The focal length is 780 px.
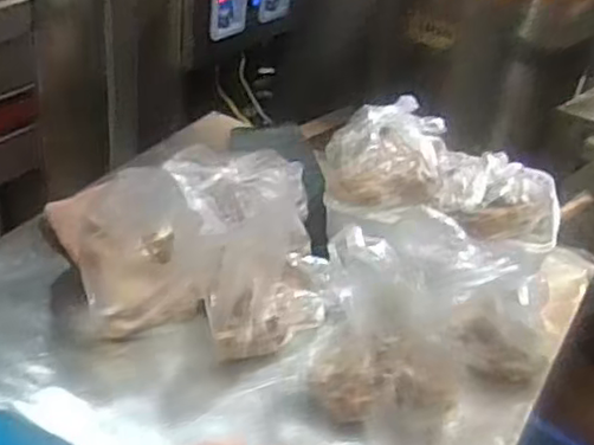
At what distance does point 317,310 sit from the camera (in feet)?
2.747

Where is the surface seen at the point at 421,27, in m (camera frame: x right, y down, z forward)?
(0.246, -0.385, 1.575)

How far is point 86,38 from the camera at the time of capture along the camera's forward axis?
192.9 centimetres

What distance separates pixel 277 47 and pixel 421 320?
2.118 meters

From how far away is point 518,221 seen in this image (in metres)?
0.858

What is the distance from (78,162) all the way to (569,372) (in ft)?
4.580

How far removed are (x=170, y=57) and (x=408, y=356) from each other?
1.679 m

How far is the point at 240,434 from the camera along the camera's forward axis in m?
0.710

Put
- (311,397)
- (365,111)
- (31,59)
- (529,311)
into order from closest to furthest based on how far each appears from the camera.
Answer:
(529,311)
(311,397)
(365,111)
(31,59)

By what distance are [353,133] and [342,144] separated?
18mm

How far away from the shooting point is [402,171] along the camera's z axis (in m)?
0.874

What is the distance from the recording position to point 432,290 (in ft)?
2.231

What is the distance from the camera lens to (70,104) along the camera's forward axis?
2.020 metres

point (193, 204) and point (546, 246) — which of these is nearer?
point (193, 204)

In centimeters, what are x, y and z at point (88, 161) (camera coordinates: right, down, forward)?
(-57.0, -16.5, 212.5)

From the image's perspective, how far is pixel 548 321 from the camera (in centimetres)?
95.8

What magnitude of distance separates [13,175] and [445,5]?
1.107 m

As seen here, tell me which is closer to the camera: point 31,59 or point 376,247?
point 376,247

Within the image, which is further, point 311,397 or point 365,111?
point 365,111

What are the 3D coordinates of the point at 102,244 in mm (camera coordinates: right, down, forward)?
(-200, 23, 797)

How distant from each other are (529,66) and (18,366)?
1.294m

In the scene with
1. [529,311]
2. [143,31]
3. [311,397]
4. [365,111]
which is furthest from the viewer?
[143,31]

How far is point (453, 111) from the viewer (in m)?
1.782
